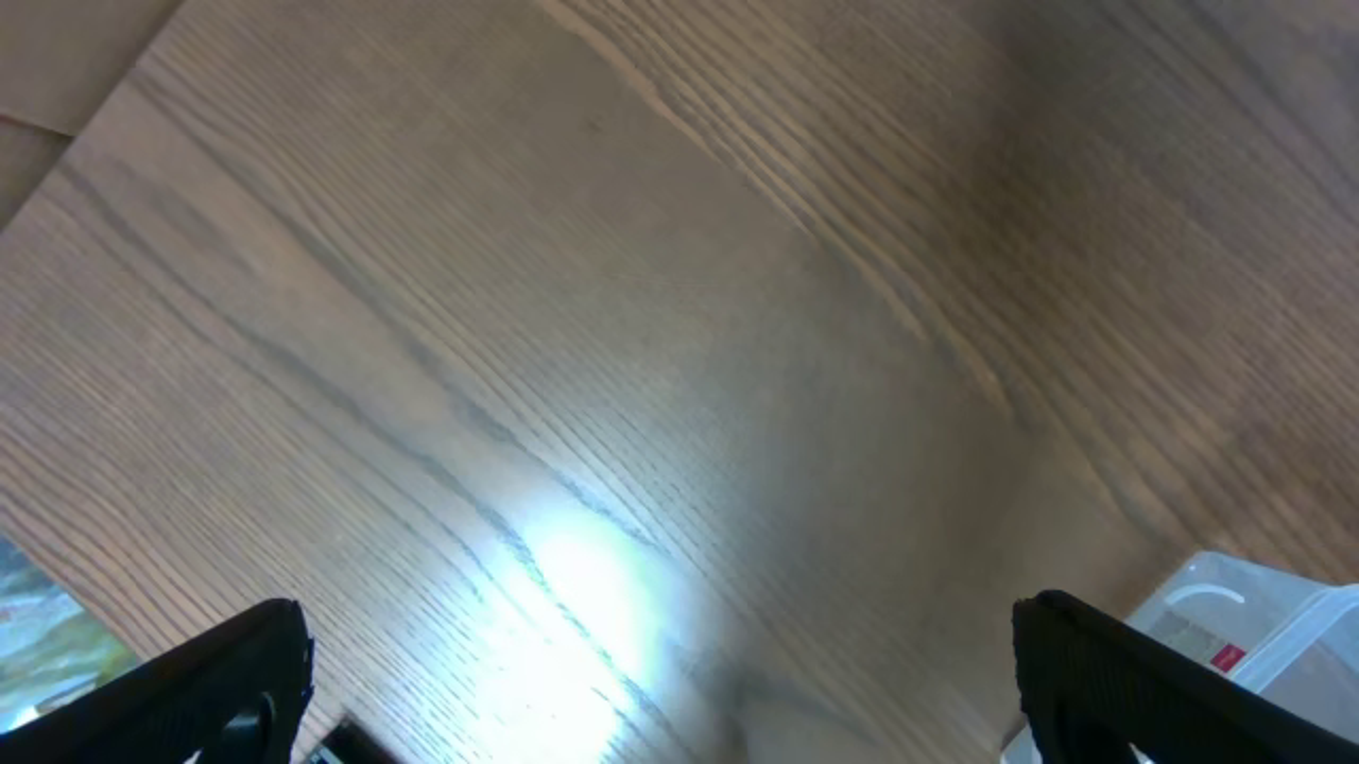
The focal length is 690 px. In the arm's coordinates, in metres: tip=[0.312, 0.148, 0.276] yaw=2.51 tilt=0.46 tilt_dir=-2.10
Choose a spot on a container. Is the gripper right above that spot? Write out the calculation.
Container: at (1262, 624)
Where the gripper would land: (708, 442)
Error right in the picture ~ 0.239 m
Error up in the picture ~ -0.068 m
Picture right, in the arm's axes = (cos(yaw), sin(yaw)) = (cos(2.51), sin(2.51)) = (-0.807, 0.590)
Picture up, in the arm's axes = (-sin(yaw), cos(yaw)) = (-0.590, -0.807)
Move = error right * picture right + error up * picture up = 0.239 * (-0.807, 0.590) + (-0.068) * (-0.590, -0.807) = (-0.153, 0.196) m
Target = tip + move = (0.312, 0.148) + (-0.153, 0.196) = (0.159, 0.344) m
Length of the move = sqrt((-0.153)**2 + 0.196**2) = 0.249 m
Lined up (within 0.02 m)? 0.249 >= 0.02, so no
